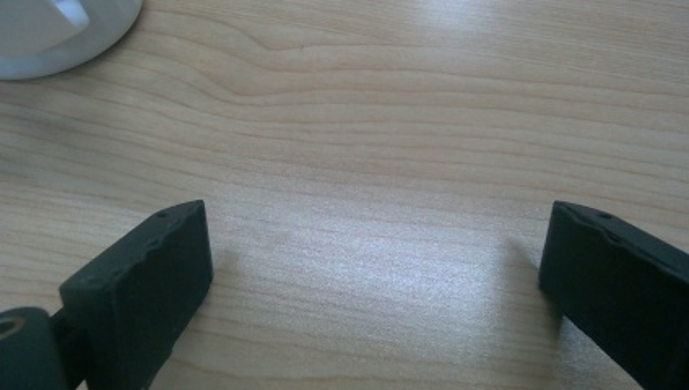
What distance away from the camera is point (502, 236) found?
0.106 metres

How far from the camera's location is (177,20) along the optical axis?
0.149 meters

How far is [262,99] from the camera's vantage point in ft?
0.422

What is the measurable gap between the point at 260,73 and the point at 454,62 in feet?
0.245

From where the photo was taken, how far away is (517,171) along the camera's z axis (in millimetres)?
115

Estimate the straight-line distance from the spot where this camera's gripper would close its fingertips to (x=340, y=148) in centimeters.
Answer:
2.5

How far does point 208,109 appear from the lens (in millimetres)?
127

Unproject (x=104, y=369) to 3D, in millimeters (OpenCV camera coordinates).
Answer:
(-39, 28, 57)

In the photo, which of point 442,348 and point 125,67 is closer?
point 442,348

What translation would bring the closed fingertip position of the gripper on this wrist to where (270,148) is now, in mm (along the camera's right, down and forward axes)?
(-34, -22, 7)

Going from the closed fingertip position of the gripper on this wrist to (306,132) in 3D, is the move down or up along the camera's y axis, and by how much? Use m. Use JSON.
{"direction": "up", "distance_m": 0.028}

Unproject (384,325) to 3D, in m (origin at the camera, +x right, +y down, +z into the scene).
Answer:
(0.011, 0.035, 0.094)

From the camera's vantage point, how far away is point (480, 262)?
0.102 meters

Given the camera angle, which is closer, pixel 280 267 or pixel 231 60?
pixel 280 267

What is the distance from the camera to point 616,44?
141 mm

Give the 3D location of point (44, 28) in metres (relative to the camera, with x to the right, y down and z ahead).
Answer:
(-0.088, -0.049, 0.103)

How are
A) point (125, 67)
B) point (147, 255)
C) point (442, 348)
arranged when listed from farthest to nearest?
point (125, 67)
point (442, 348)
point (147, 255)

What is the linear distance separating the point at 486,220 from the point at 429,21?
9.0 centimetres

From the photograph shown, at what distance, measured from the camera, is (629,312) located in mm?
64

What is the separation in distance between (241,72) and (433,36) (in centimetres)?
7.8

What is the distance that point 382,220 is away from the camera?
10.8 centimetres

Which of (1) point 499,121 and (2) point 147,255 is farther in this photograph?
(1) point 499,121

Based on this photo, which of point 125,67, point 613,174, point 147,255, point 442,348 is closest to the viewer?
point 147,255

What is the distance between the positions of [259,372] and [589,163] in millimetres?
120

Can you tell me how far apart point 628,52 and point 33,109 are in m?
0.227

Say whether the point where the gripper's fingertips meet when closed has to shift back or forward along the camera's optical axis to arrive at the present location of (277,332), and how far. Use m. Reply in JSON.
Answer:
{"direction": "back", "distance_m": 0.019}

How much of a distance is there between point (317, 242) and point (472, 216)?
1.88 inches
